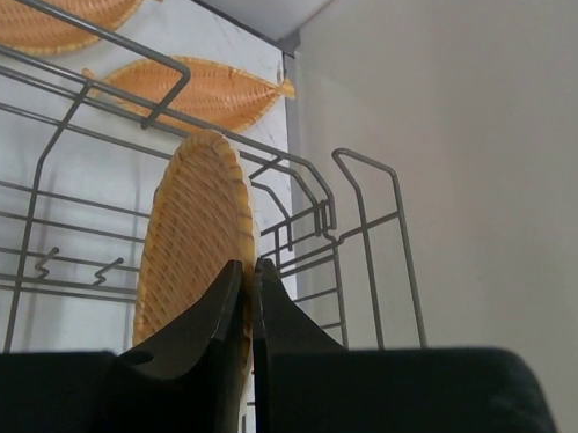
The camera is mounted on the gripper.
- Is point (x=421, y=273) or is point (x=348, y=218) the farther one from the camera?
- point (x=348, y=218)
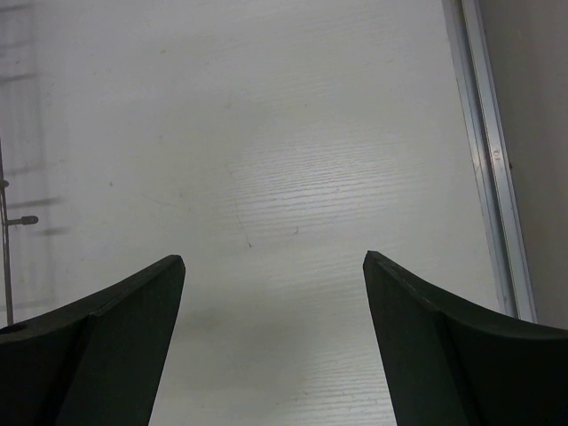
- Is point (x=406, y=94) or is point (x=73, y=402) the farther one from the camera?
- point (x=406, y=94)
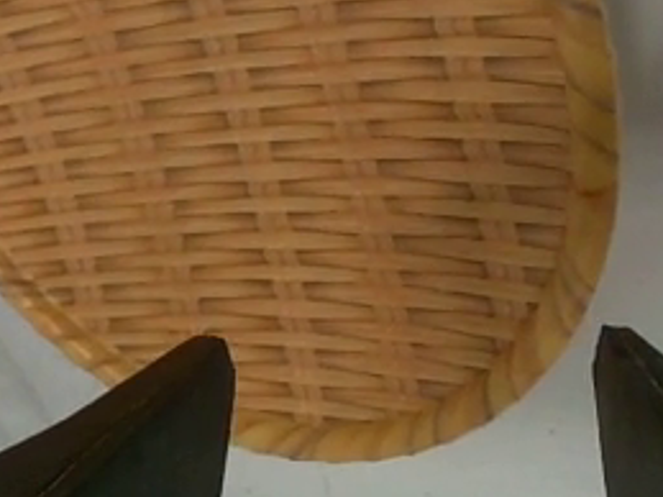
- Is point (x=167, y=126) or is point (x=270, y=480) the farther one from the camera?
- point (x=270, y=480)
